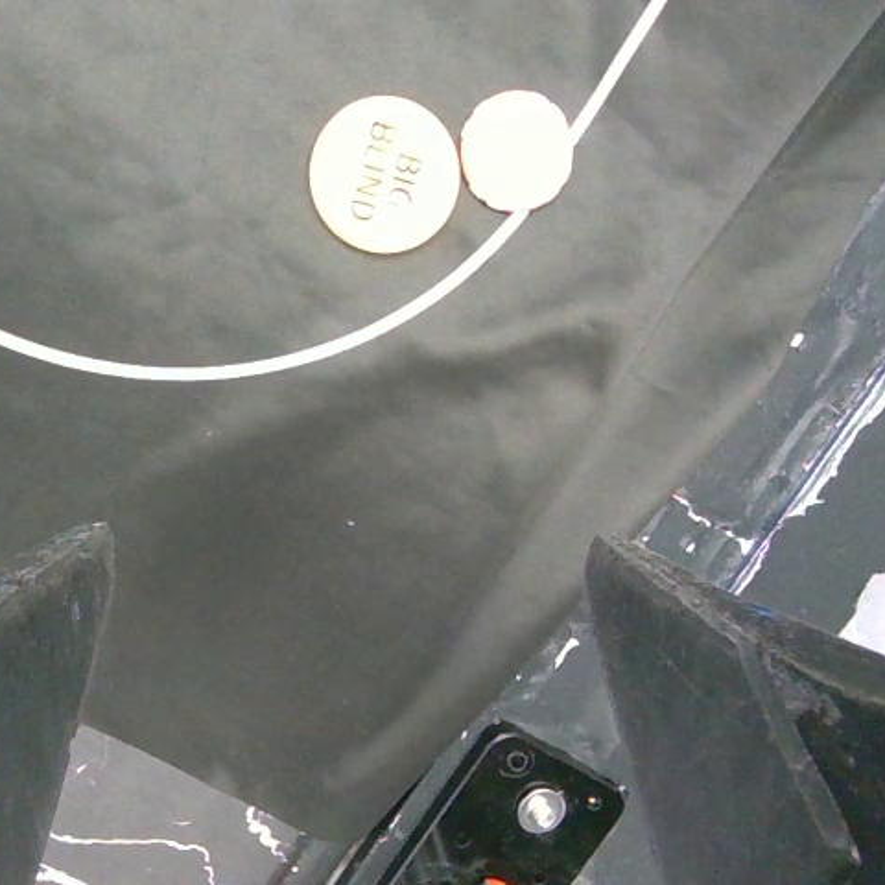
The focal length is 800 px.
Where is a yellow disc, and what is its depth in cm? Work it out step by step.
Location: (386, 155)
Opposite edges: (384, 96), (384, 253)
Size in pixels = 253 - 96 = 157 px
Actual size ≈ 5.1 cm
Distance from the camera = focal length · actual size / size in pixels = 800 · 5.1 / 157 = 26.0 cm
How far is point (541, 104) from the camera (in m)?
0.271
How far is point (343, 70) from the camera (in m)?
0.262
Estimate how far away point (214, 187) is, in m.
0.264
